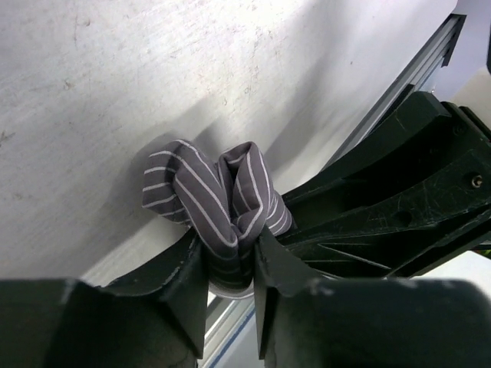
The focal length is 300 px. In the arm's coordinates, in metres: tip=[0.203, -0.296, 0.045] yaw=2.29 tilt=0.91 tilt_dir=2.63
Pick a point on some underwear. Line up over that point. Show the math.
Underwear: pixel (219, 195)
Spot straight below the gripper: (189, 196)
Offset right in the picture ≈ -0.016 m (measured parallel to the ground, though from here the point appears right of the landing spot)
Offset up in the picture ≈ 0.029 m
Picture right, in the arm's axes = (cos(yaw), sin(yaw)) = (cos(2.29), sin(2.29)) = (-0.659, 0.752)
Picture up, in the arm's axes = (-sin(yaw), cos(yaw)) = (-0.752, -0.659)
Move = offset right * picture right + offset up * picture up = -0.016 * (-0.659, 0.752) + 0.029 * (-0.752, -0.659) = (-0.011, -0.031) m
Target = tip + move = (0.203, -0.296) + (-0.011, -0.031) = (0.192, -0.327) m
Distance to move = sqrt((-0.011)^2 + (-0.031)^2) = 0.033 m
Already lined up (within 0.02 m)? 0.033 >= 0.02, so no
